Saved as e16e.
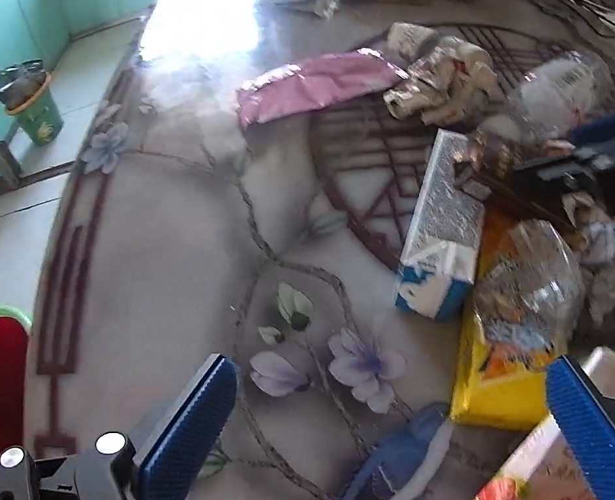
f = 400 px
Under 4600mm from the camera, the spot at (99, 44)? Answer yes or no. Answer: Yes
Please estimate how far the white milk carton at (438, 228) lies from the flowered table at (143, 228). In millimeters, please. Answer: About 217mm
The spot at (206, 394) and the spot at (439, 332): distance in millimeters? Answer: About 171mm
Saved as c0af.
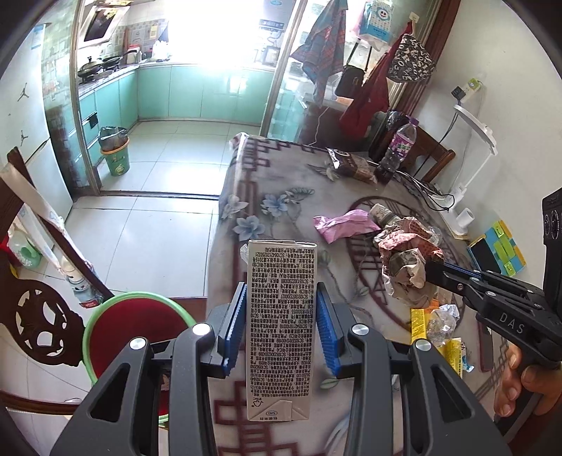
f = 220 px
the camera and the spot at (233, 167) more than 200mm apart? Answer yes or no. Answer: Yes
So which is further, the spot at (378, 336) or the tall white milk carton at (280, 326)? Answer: The tall white milk carton at (280, 326)
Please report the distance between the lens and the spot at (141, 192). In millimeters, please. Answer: About 1320mm
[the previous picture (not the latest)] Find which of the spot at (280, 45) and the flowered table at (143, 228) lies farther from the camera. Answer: The spot at (280, 45)
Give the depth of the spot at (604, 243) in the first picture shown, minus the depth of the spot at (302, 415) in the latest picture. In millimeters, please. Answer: 99mm
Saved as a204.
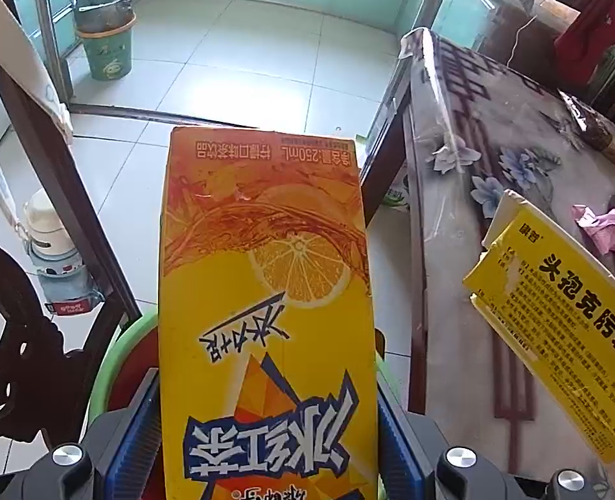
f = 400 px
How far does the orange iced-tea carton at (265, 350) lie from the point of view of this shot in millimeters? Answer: About 94mm
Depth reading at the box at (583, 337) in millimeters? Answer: About 113mm
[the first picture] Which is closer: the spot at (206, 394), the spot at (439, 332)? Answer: The spot at (206, 394)
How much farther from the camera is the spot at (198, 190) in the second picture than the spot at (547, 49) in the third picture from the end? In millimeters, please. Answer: 1067mm
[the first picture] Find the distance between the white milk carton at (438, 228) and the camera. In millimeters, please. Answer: About 207mm
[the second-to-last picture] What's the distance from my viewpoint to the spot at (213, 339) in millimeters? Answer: About 75mm
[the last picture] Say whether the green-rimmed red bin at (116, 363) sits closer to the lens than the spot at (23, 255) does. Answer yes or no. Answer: Yes
